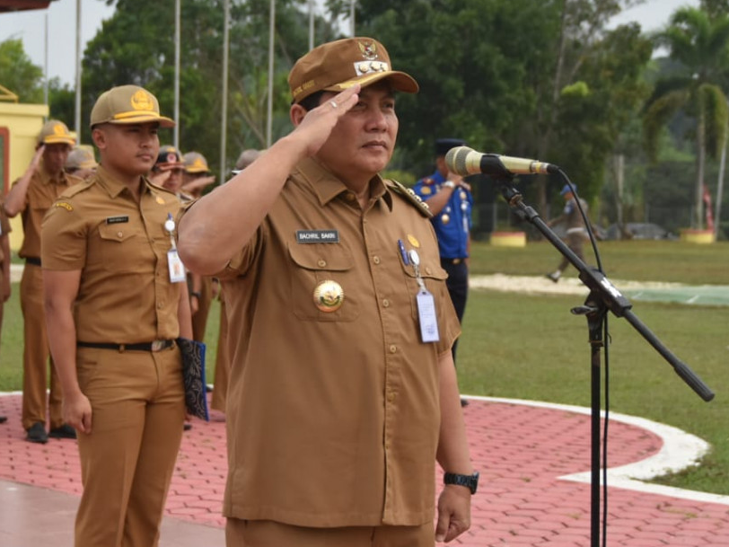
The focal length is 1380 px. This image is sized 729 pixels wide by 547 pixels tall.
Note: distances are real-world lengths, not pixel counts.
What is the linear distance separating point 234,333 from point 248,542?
1.74 feet

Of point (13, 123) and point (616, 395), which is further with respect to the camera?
point (13, 123)

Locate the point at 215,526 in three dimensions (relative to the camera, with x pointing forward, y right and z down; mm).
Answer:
(7599, -821, 1398)

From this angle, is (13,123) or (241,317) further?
(13,123)

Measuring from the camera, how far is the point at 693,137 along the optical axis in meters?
63.1

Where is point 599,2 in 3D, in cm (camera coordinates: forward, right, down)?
(5698, 962, -1111)

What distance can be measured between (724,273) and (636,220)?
42.9 meters

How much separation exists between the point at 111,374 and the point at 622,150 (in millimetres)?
66601

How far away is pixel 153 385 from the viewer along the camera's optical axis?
214 inches

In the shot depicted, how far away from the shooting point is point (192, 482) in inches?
347

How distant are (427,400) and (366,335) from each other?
26 centimetres

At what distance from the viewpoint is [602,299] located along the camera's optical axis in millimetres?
4106

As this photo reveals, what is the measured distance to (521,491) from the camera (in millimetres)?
8701

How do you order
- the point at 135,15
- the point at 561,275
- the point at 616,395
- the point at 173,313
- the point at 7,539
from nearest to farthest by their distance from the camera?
the point at 173,313 < the point at 7,539 < the point at 616,395 < the point at 561,275 < the point at 135,15

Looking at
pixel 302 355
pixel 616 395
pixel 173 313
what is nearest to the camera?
pixel 302 355

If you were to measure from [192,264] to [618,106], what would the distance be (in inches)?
2103

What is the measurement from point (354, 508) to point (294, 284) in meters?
0.57

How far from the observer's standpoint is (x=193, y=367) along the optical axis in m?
5.52

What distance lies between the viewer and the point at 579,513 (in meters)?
8.09

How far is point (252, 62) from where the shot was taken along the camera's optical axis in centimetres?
5760

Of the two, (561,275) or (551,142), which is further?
(551,142)

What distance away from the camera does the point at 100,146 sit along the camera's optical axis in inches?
222

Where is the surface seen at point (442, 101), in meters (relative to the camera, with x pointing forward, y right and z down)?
(51.13, 2.86, -6.32)
